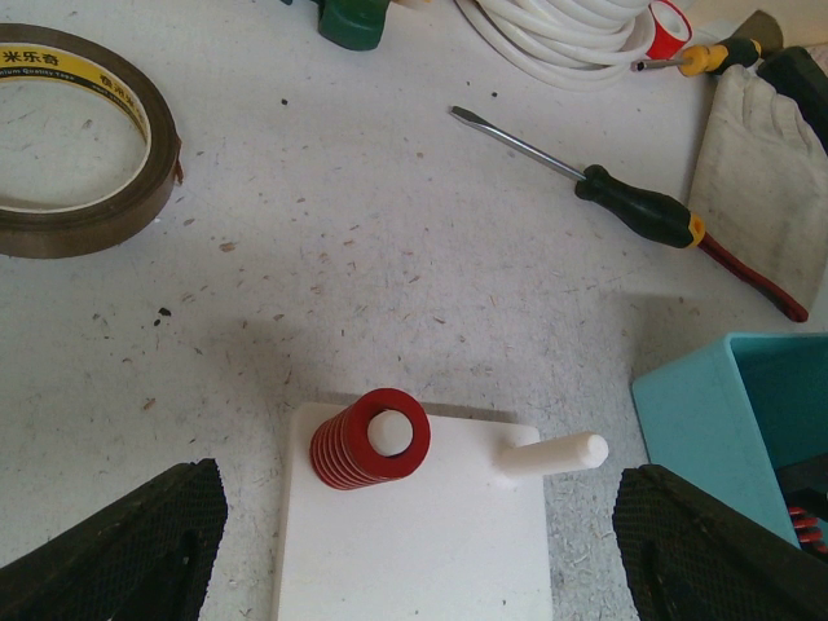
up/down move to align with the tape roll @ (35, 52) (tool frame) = Up by 0.08 m
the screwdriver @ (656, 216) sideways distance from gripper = Right by 0.16 m
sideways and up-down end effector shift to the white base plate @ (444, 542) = Right by 0.01 m / down by 0.10 m
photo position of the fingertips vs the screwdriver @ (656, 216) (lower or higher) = Lower
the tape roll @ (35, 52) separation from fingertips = 0.25 m
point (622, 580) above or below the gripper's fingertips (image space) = Below
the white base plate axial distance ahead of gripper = 0.08 m
